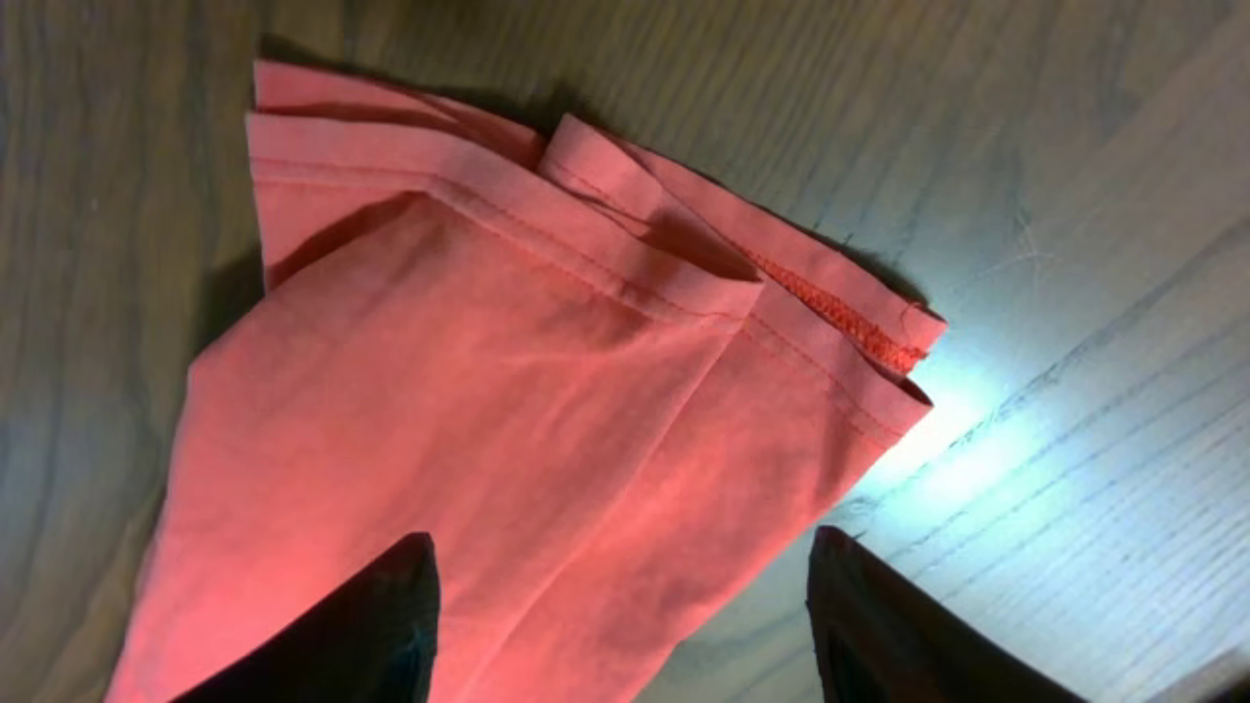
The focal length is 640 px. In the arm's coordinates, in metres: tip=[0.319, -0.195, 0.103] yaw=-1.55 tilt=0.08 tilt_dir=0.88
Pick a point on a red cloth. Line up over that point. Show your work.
Red cloth: at (536, 373)
Going straight down, the gripper lands at: (641, 333)
Error right in the picture ≈ -0.033 m
Error up in the picture ≈ -0.014 m
Picture right, in the arm's axes = (cos(yaw), sin(yaw)) = (cos(-1.55), sin(-1.55)) = (0.021, -1.000)
Picture up, in the arm's axes = (-sin(yaw), cos(yaw)) = (1.000, 0.021)
Move = error right × picture right + error up × picture up = -0.033 × (0.021, -1.000) + (-0.014) × (1.000, 0.021) = (-0.015, 0.033) m
Target = tip + move = (0.319, -0.195) + (-0.015, 0.033) = (0.304, -0.162) m
Distance to move = √((-0.015)² + 0.033²) = 0.036 m
Already lined up (within 0.02 m)? 0.036 ≥ 0.02, so no
